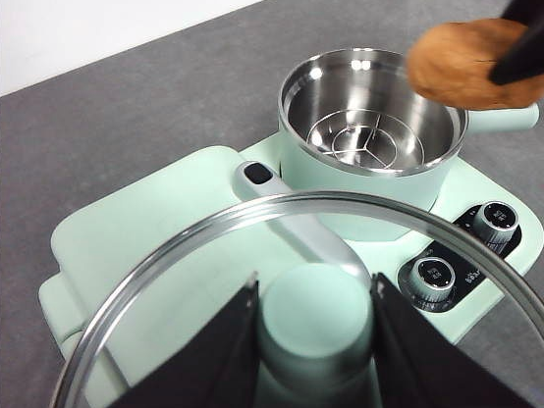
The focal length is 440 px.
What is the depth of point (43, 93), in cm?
57.3
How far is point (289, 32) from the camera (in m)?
0.693
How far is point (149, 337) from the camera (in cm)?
29.0
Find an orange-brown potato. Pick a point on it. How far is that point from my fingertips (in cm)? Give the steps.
Where the fingertips would meet: pixel (319, 291), depth ≈ 12.3 cm
Orange-brown potato: pixel (451, 61), depth ≈ 22.0 cm
Forward = object depth - fingertip depth = 22.0 - 12.3 = 9.7 cm
Right of the fingertips ≈ 6.6 cm
Down from the fingertips ≈ -9.1 cm
Total distance = sqrt(forward^2 + right^2 + down^2) = sqrt(9.7^2 + 6.6^2 + (-9.1)^2) = 14.8 cm
